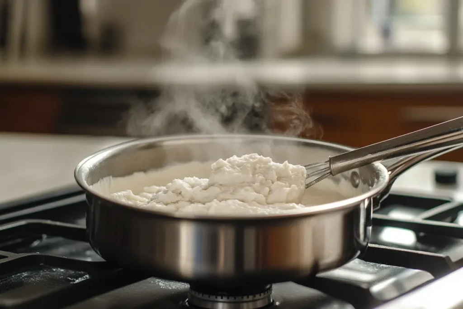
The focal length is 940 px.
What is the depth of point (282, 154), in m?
0.830
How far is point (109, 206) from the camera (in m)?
0.621
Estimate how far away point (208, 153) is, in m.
0.840
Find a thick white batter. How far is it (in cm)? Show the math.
Pixel: (219, 187)
Opposite edges: (94, 187), (351, 191)
Size in pixels = √((351 − 94)² + (191 − 187)²) = 257 px
Real size ≈ 18.9 cm
Depth = focal length × real size ÷ size in pixels = 940 × 18.9 ÷ 257 = 69.1 cm
